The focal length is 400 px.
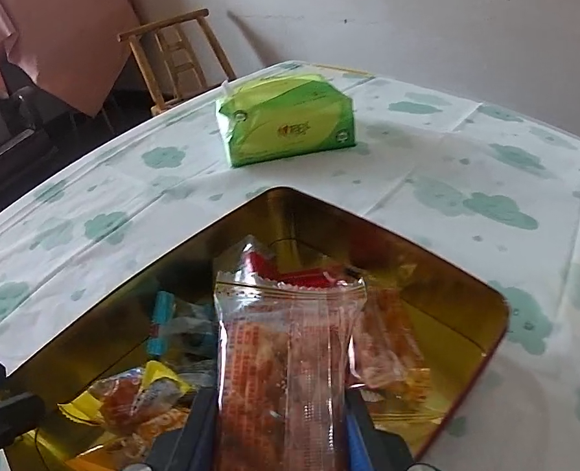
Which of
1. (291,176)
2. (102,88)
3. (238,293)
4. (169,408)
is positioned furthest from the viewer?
(102,88)

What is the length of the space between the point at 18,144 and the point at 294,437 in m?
2.199

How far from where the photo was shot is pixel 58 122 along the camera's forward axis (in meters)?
2.023

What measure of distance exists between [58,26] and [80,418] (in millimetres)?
2167

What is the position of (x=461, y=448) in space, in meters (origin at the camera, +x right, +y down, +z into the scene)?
(0.090, 0.106, 0.170)

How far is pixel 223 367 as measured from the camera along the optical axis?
118 millimetres

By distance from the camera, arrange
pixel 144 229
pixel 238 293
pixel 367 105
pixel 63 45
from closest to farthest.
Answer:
pixel 238 293
pixel 144 229
pixel 367 105
pixel 63 45

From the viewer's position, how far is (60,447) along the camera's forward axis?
18.4 centimetres

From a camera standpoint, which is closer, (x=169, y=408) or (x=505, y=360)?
(x=169, y=408)

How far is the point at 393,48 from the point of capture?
1.202 meters

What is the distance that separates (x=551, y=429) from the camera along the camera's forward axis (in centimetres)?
16.7

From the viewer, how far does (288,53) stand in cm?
149.7

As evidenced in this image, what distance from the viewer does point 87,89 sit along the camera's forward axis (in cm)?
187.8

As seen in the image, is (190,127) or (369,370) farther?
(190,127)

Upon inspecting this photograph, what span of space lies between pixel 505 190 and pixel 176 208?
0.310m

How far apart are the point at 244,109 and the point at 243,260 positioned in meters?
0.212

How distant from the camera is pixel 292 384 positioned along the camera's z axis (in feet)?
0.367

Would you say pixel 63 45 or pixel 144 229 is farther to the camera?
pixel 63 45

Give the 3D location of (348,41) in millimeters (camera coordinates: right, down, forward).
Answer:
(209, -699, 1297)

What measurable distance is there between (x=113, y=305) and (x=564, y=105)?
3.953 feet

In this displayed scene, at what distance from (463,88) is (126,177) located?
1.080 metres

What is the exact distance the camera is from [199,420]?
0.093m

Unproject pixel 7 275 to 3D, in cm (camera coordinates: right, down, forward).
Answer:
(-27.5, 2.9, 31.7)
